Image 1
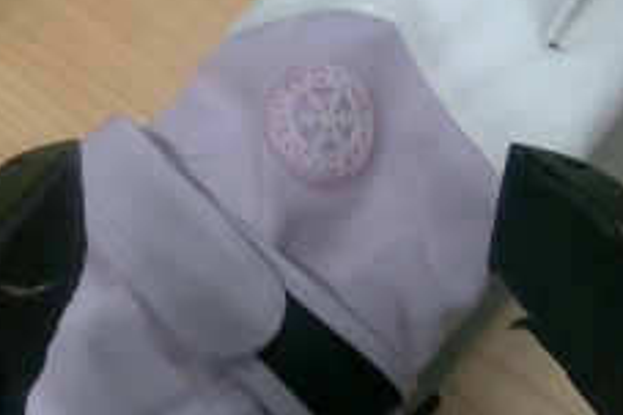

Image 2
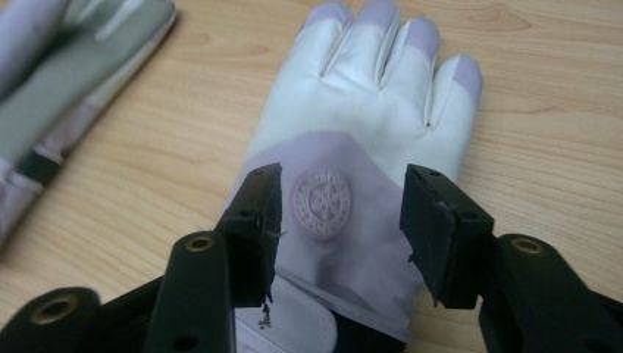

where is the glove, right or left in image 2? Left
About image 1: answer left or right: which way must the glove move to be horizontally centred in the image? Left
